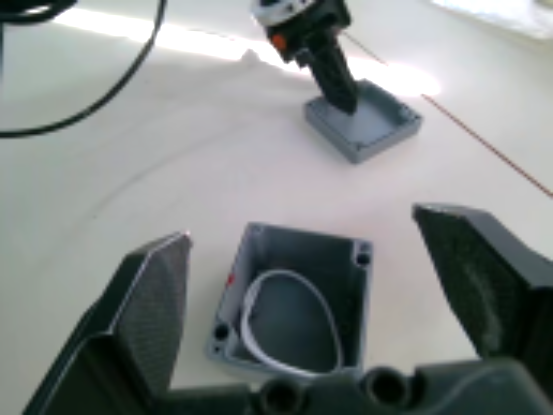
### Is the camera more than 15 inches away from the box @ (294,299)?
no

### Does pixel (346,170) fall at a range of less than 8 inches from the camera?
no

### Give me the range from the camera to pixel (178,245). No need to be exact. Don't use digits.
four inches

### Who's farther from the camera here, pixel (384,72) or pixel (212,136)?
pixel (384,72)

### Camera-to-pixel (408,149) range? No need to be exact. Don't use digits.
twelve inches

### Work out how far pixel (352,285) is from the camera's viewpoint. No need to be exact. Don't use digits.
seven inches

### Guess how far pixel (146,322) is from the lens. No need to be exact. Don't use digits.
three inches

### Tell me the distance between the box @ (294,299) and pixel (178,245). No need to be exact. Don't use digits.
five inches

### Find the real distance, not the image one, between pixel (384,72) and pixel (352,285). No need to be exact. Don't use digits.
twelve inches

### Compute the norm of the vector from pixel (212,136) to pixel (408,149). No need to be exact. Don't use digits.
seven inches

